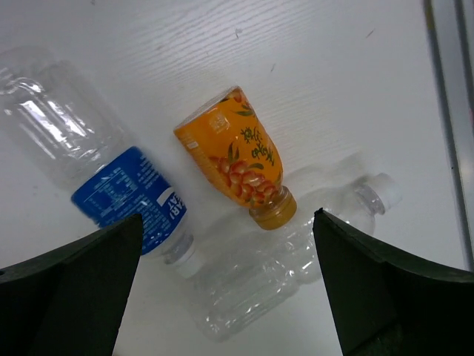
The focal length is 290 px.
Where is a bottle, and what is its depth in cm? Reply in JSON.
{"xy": [55, 116], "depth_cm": 25.3}
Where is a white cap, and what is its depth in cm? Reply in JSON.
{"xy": [382, 185], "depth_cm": 25.9}
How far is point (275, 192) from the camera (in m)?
0.24
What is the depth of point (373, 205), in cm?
26.3
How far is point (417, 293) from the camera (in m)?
0.06
